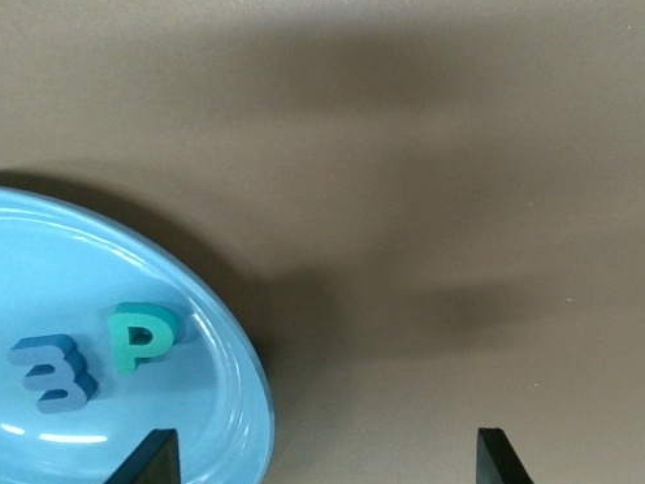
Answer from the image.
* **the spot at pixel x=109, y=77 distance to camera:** 177mm.
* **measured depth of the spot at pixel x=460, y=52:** 168mm.
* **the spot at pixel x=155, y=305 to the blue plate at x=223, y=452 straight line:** 78mm.
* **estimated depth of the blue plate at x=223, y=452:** 234mm.
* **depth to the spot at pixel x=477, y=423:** 241mm.
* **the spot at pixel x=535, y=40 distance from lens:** 165mm.
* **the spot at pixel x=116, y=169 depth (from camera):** 191mm.
